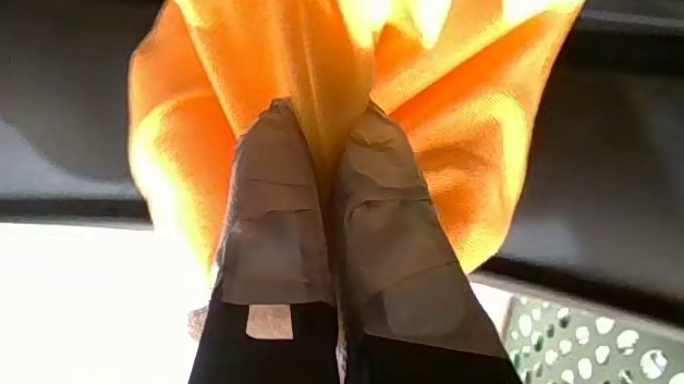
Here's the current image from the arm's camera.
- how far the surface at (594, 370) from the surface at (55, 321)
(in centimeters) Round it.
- ~43 cm
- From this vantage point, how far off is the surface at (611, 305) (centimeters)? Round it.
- ~27 cm
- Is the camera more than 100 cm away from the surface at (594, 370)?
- no
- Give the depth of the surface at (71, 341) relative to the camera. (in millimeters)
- ~595 mm
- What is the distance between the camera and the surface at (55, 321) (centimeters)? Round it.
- ~59 cm
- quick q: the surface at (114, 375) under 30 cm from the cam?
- no
